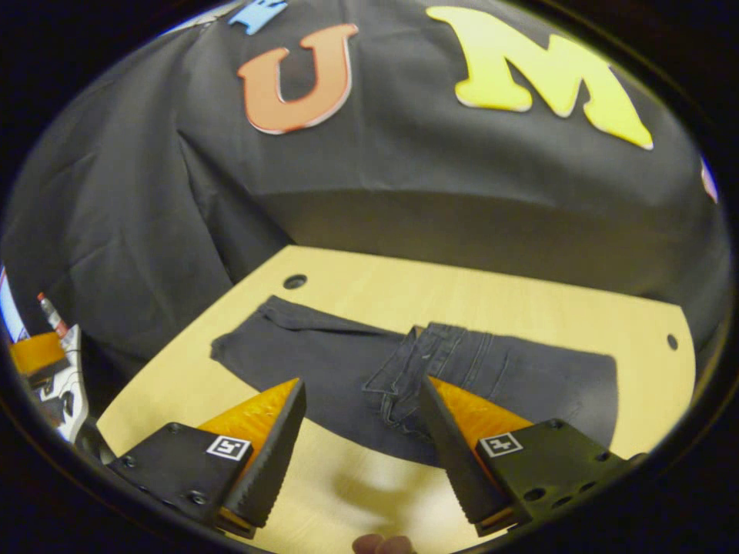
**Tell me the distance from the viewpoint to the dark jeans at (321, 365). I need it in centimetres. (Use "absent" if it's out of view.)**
31.5

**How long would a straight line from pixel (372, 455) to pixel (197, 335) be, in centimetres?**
41.4

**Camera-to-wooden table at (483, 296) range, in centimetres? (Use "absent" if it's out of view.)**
42.8

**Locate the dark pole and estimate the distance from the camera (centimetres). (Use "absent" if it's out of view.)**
absent

